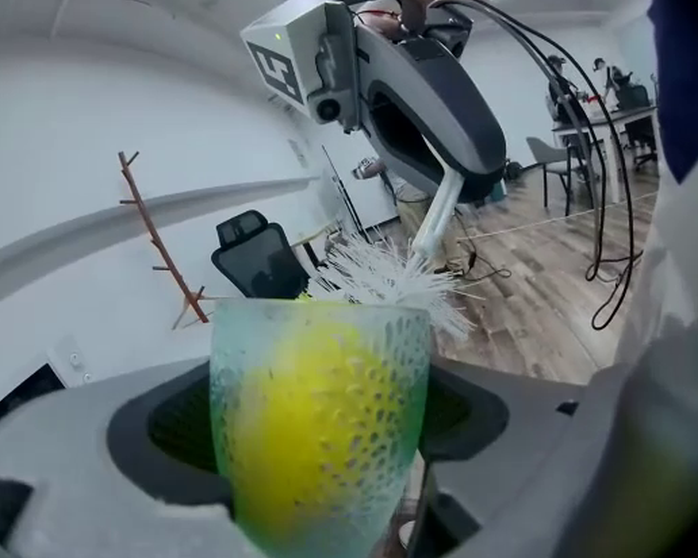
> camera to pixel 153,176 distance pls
The camera is 81.7 cm from pixel 153,176.
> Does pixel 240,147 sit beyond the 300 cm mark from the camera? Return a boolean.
False
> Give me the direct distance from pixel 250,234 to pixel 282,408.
approx 135.1 cm
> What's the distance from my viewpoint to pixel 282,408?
The camera is 6.8 cm from pixel 282,408.
